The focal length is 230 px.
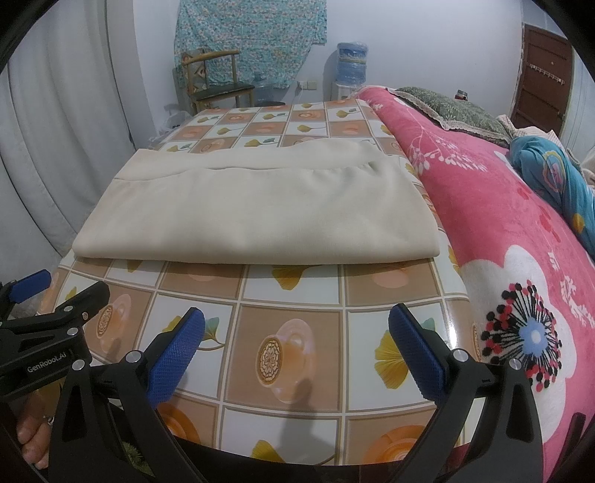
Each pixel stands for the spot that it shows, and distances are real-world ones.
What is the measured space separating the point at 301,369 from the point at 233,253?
121 mm

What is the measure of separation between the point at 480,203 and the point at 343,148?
0.750 feet

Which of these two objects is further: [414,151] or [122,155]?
[122,155]

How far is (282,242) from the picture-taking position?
21.2 centimetres

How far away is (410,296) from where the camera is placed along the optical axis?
197mm

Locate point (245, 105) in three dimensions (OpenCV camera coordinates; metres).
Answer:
(-0.406, -1.149, 1.599)

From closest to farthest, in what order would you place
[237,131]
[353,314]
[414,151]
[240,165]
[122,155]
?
[353,314]
[240,165]
[414,151]
[237,131]
[122,155]

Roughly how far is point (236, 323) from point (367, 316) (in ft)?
0.392

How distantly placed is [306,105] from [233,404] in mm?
725

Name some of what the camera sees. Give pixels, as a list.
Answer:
- pink flowered blanket [502, 230]

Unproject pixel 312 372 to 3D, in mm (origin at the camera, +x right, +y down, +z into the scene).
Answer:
(14, 104, 166)

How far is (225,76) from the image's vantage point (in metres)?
1.553

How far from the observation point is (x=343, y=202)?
23.9 centimetres

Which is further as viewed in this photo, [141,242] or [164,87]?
[164,87]

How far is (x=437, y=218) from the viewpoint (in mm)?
265

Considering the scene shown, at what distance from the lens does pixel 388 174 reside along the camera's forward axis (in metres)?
0.269

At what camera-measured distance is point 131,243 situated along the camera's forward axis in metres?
0.220

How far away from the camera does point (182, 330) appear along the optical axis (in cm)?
7.8
